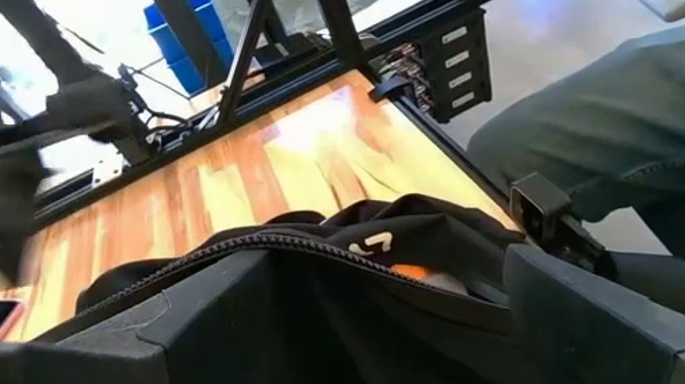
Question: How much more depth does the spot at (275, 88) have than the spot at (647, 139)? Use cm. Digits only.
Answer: 28.0

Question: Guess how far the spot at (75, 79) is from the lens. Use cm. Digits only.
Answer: 57.5

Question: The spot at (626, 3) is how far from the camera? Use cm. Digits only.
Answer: 187.3

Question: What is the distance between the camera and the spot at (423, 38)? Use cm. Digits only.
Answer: 71.6

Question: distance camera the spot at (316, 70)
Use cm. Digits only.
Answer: 72.2

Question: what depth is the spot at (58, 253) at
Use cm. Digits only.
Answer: 64.1

